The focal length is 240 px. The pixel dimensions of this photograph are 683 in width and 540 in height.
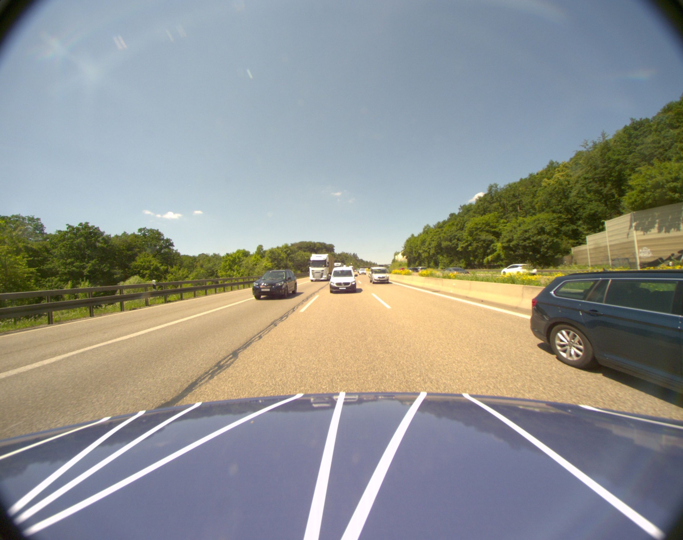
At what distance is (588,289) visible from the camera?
3.49 m

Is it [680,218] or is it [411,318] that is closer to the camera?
[411,318]

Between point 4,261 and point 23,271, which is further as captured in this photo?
point 23,271

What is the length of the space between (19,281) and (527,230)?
50.9 meters

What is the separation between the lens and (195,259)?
65.4 meters

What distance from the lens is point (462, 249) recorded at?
55.4 m

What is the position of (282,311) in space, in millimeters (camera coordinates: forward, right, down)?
(10298, -2597, 1639)

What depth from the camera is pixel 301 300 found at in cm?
1331

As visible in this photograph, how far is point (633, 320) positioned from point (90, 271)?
70.4m

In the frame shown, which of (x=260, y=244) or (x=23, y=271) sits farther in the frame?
(x=260, y=244)

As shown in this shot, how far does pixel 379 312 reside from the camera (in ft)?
30.7

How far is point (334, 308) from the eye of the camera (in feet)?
34.5

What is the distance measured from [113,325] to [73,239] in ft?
196

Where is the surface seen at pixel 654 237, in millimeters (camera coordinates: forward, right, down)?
(20559, 26719, -2998)

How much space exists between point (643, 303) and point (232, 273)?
51073 mm

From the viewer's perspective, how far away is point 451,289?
45.8 ft

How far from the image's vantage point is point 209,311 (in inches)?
413

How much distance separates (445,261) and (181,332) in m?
70.3

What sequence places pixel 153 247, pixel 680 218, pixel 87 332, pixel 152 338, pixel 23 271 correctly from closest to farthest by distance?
pixel 152 338
pixel 87 332
pixel 23 271
pixel 680 218
pixel 153 247

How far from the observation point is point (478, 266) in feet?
177

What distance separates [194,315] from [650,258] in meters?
34.9

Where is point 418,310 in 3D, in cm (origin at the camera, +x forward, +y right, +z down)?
(962, 305, 150)

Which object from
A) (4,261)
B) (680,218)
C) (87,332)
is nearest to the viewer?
(87,332)
